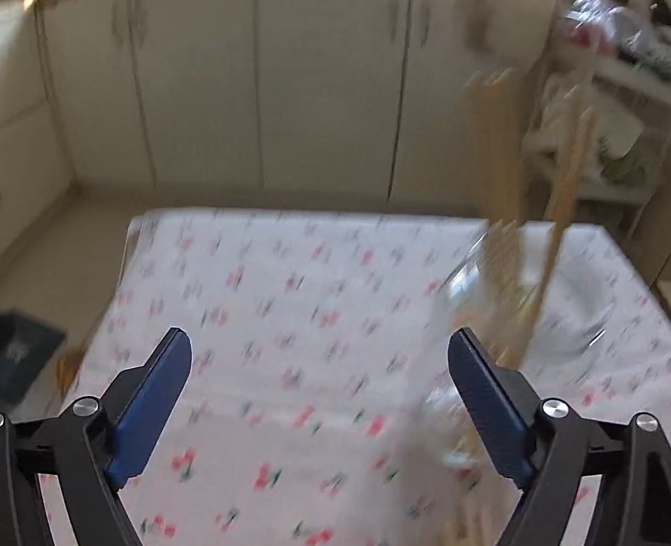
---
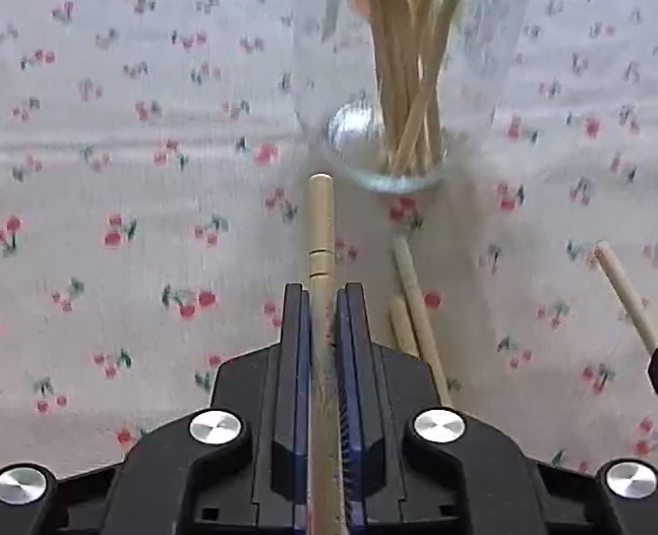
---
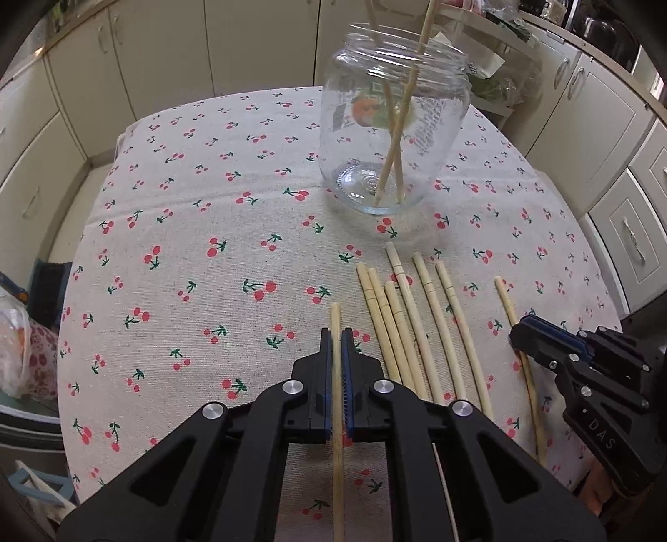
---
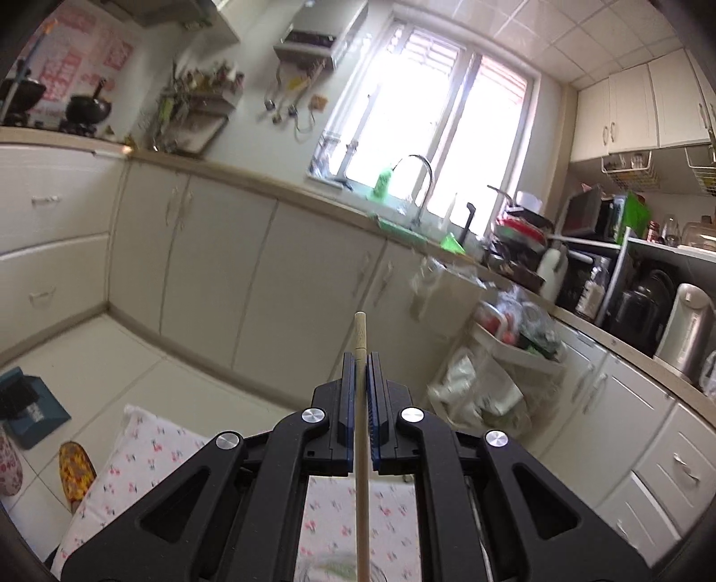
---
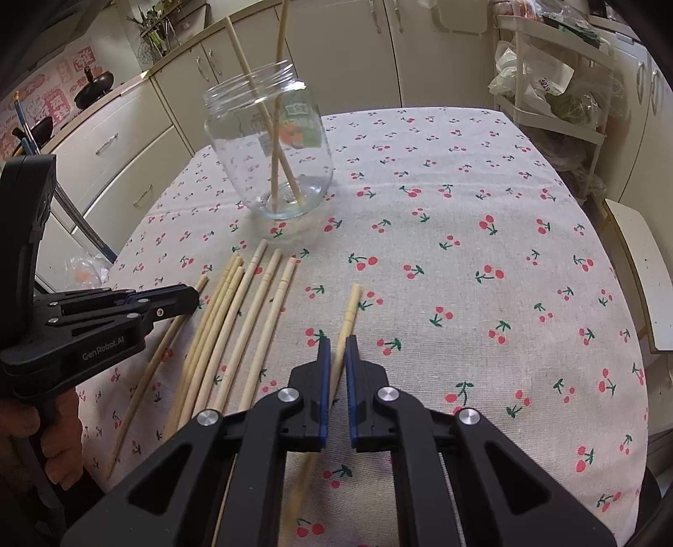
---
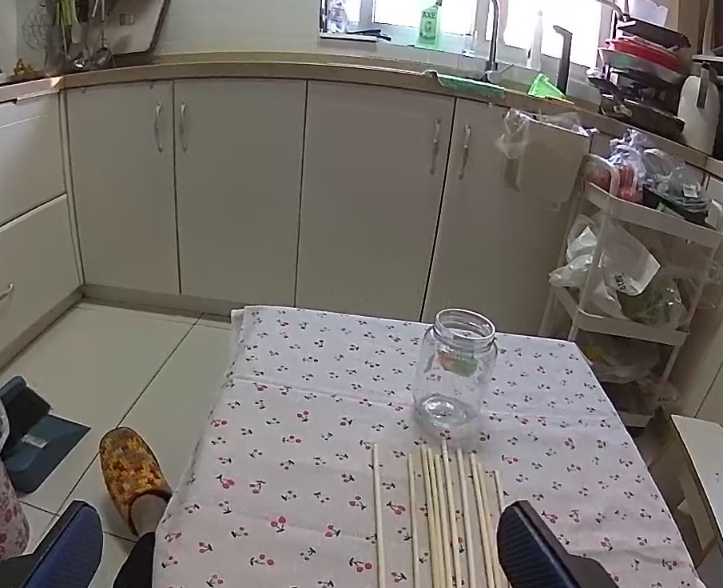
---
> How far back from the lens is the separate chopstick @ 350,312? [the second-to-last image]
It's roughly 142 millimeters from the lens.
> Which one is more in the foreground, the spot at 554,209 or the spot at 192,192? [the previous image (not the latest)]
Going with the spot at 554,209.
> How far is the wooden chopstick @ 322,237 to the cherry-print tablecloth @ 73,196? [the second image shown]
That's roughly 142 millimeters.
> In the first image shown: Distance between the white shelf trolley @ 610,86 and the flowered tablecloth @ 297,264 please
Straight line: 796 millimeters.
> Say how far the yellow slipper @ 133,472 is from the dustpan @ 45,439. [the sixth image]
Just about 319 millimeters.
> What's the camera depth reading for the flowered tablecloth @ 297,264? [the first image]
Around 304 millimeters.
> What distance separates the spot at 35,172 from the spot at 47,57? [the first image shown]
Best guess: 388 millimeters.
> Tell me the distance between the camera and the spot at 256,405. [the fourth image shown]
The camera is 960 millimeters from the spot at 256,405.
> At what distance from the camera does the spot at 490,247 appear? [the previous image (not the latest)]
146 millimeters.
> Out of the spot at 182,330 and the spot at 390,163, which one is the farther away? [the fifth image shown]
the spot at 390,163
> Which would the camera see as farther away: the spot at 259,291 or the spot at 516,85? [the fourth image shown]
That would be the spot at 516,85.
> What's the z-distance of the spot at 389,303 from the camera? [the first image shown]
280 millimeters or so.
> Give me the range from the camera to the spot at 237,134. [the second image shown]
Roughly 268 millimeters from the viewpoint.
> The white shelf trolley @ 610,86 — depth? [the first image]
Its depth is about 555 millimeters.
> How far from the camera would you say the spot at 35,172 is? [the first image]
Somewhere near 856 millimeters.
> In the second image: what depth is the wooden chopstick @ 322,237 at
It's 145 millimeters away.
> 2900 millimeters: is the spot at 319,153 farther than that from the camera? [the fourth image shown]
No.
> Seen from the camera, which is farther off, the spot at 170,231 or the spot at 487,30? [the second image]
The spot at 170,231 is further away.
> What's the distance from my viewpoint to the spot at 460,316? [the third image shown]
I'd say 141 millimeters.
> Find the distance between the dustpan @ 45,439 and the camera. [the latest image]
It's 890 millimeters away.
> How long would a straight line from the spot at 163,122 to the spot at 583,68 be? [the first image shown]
Roughly 1096 millimeters.
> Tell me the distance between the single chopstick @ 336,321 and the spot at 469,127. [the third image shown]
Around 313 millimeters.
